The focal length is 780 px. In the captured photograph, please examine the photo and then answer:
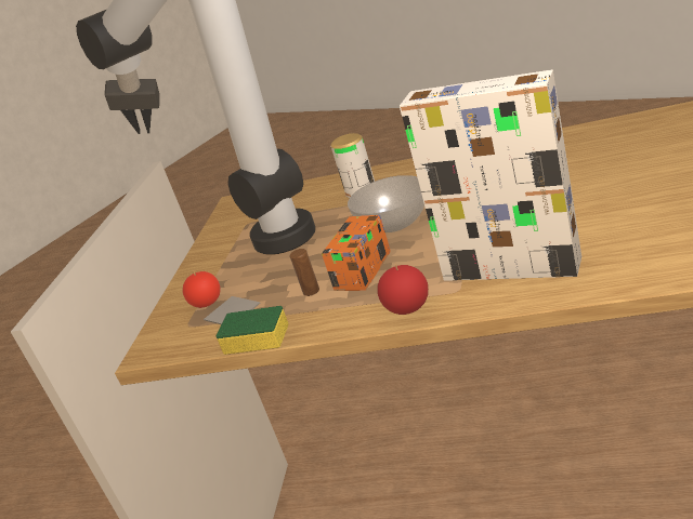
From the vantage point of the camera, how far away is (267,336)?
1.206 metres

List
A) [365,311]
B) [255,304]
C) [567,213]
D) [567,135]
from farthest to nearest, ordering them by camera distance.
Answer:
[567,135] → [255,304] → [365,311] → [567,213]

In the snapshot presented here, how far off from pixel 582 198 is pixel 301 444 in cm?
130.3

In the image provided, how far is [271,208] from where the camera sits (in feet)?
4.817

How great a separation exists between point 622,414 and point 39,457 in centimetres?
188.3

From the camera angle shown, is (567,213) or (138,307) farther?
(138,307)

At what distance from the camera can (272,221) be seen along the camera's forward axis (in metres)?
1.489

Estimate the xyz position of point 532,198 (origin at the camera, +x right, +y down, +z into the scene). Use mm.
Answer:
(263, -87, 1119)

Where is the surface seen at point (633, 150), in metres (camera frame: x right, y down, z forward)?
(0.531, -0.201, 1.463)

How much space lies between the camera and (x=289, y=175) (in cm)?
146.7

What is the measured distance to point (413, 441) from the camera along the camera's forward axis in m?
2.229

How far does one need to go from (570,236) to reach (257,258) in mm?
619

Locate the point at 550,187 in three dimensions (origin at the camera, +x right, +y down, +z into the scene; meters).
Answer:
(0.284, -0.100, 1.100)

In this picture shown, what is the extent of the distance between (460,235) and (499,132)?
0.597 feet

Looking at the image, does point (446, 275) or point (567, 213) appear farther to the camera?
point (446, 275)

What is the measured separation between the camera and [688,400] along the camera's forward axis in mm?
2086

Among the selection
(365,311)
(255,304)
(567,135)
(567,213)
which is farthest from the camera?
(567,135)

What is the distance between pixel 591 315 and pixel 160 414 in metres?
0.940

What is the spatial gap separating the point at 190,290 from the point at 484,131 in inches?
23.04

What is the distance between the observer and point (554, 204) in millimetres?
1112

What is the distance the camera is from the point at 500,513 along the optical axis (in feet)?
6.336

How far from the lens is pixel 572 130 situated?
5.308ft
